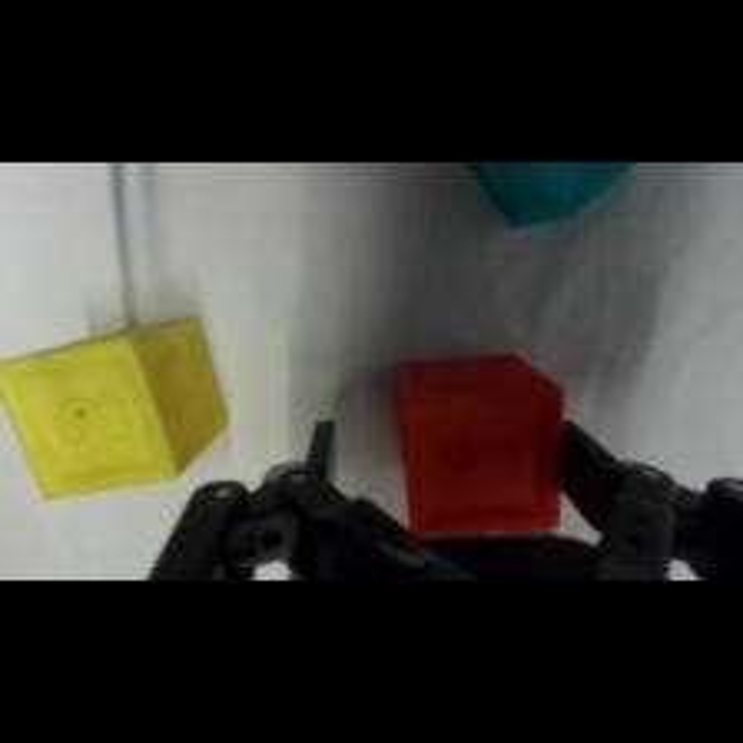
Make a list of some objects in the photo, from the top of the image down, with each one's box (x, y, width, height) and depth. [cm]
1. teal cube: [471, 163, 166, 63], 13.4 cm
2. yellow cube: [0, 318, 226, 180], 14.7 cm
3. red cube: [398, 358, 166, 179], 14.3 cm

